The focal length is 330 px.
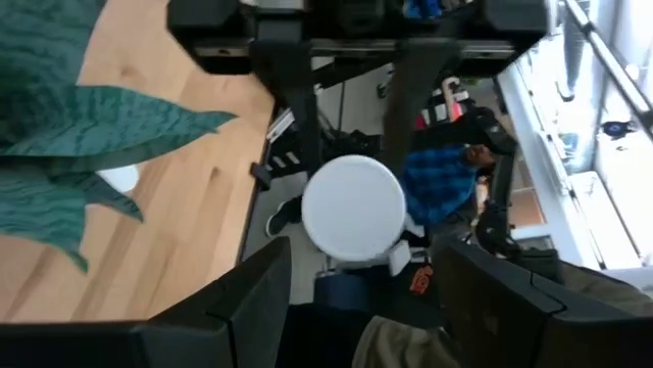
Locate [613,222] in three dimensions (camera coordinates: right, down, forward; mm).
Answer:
(3112, 379, 3572)

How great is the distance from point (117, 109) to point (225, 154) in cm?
35.8

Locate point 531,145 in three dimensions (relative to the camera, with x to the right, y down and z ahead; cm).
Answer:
(268.1, -55.6, 435.4)

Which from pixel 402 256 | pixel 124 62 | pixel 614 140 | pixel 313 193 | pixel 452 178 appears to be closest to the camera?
pixel 313 193

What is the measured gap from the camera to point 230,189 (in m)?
0.53

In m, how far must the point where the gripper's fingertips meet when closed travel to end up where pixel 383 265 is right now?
1.45

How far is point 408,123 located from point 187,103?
1.365ft

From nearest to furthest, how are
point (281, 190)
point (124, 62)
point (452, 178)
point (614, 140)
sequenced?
point (124, 62), point (452, 178), point (281, 190), point (614, 140)

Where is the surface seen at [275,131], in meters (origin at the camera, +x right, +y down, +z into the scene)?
(-0.109, -0.115, 0.677)

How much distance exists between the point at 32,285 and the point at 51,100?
7.51 inches

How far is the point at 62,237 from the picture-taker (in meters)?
0.13

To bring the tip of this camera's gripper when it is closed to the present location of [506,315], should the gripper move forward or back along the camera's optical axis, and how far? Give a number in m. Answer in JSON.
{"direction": "back", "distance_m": 0.041}

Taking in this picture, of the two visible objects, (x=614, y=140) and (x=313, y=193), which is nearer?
(x=313, y=193)

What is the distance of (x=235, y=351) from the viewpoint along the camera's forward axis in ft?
0.20

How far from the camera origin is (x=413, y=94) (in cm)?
16.4

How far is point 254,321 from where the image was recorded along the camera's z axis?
70 millimetres

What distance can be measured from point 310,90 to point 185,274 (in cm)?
34.7

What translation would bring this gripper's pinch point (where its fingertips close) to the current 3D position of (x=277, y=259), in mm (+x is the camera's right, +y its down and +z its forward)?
(-24, 0, -23)

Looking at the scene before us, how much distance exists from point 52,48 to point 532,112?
16.942 ft

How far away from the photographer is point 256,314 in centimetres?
7.1

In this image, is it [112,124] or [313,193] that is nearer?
[313,193]

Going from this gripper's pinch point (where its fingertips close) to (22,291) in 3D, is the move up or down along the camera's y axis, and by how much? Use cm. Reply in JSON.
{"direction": "down", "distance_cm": 6.9}

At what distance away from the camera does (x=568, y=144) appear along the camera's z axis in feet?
13.45

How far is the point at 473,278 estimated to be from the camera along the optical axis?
80 mm

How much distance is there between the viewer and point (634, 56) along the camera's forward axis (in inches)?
114.57

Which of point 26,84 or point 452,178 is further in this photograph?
point 452,178

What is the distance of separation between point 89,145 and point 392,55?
0.556 ft
